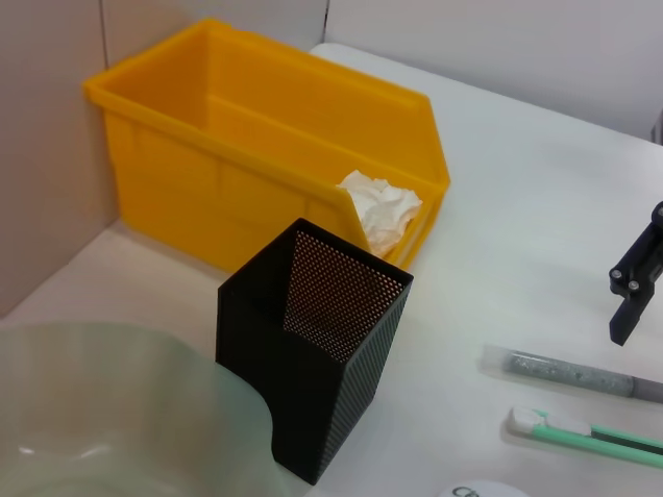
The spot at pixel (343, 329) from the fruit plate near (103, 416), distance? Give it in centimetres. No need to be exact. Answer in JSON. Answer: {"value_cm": 14}
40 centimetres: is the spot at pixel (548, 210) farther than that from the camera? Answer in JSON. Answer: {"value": true}
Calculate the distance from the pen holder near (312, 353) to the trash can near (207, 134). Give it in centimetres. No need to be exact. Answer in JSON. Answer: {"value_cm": 16}
